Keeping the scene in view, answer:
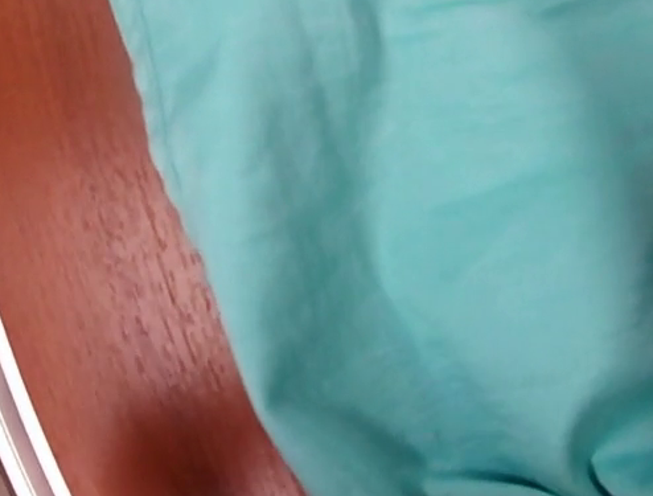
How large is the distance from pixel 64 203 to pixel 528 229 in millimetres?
95

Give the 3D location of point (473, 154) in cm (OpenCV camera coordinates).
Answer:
(2.6, -1.7, 9.6)

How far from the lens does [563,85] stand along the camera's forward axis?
0.301ft

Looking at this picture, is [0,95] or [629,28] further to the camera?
[0,95]

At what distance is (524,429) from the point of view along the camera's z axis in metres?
0.091

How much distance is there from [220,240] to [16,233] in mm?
55

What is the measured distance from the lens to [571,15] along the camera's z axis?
9.2cm

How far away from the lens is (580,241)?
0.090 m

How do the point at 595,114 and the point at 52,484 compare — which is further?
the point at 52,484

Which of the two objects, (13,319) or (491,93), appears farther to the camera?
(13,319)

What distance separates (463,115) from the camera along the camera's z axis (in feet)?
0.315

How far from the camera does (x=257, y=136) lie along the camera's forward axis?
9.8 centimetres

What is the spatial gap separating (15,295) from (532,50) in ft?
0.404

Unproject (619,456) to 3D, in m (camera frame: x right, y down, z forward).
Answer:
(0.054, 0.037, 0.084)

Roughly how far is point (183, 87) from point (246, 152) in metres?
0.021

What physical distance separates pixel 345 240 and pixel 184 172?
0.110 feet

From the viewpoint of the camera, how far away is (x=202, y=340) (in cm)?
10.8

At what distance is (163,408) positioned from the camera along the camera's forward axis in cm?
11.0

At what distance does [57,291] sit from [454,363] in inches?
3.35

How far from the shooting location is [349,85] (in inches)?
3.92

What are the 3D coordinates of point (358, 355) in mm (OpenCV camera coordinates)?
(6, 19, 99)
